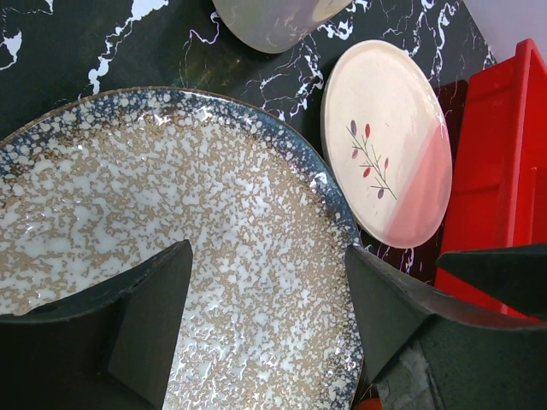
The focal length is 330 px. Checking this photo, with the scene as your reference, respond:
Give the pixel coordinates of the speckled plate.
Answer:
[172,222]

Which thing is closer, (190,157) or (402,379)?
(402,379)

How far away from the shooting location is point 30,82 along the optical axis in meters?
0.171

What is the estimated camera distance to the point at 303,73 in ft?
0.939

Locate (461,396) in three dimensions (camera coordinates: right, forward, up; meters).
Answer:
(0.036, 0.063, -0.036)

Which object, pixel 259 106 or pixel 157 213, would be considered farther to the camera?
pixel 259 106

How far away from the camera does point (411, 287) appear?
0.093 metres

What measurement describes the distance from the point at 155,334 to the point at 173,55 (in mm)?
184

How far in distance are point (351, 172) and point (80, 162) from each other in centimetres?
21.1

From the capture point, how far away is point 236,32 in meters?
0.238

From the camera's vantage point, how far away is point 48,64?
176 millimetres

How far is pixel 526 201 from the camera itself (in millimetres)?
561

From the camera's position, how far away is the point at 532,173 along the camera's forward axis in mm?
588

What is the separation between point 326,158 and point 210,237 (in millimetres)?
122

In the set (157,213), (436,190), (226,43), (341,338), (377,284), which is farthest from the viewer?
(436,190)

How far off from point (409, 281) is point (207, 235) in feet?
0.464

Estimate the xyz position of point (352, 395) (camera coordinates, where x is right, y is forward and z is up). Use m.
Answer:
(0.060, 0.255, -0.144)

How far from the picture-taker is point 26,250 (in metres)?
0.156
